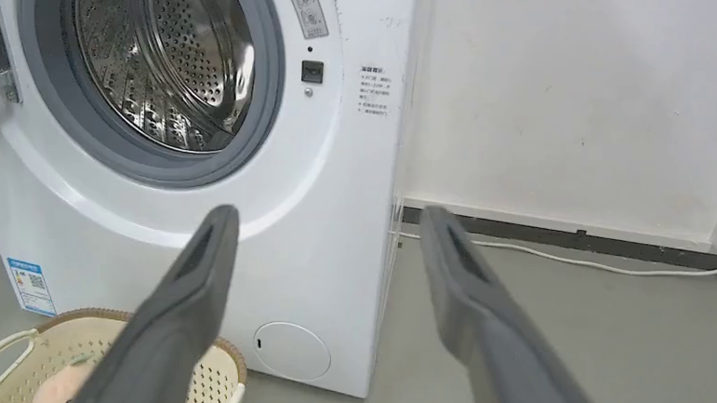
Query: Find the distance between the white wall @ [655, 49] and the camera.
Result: Around 86.5 cm.
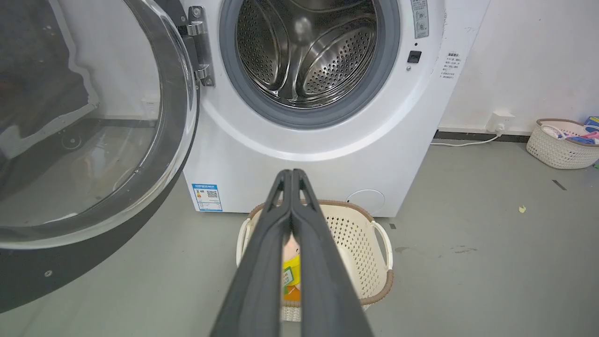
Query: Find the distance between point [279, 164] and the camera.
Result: Around 57.0 cm.
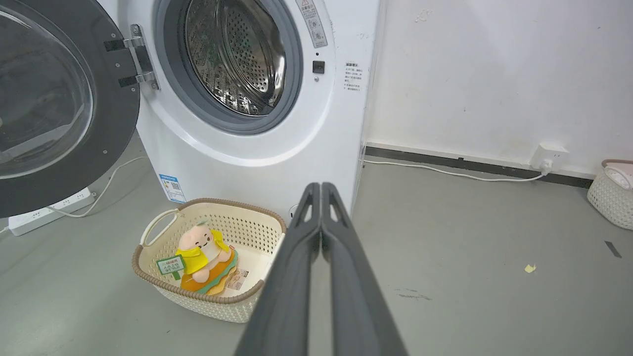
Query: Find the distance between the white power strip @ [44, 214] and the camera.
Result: Around 75.9 cm.
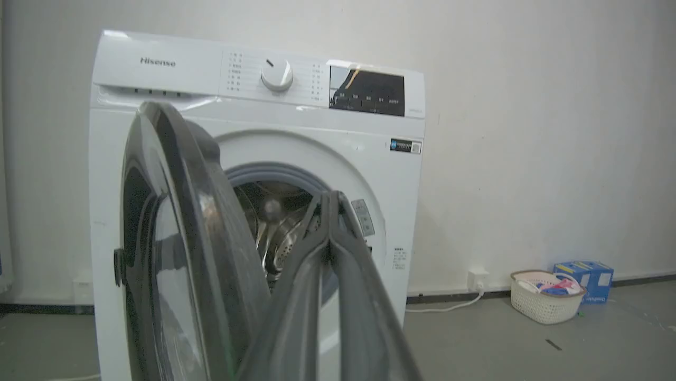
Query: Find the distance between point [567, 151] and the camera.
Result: Around 124.0 cm.
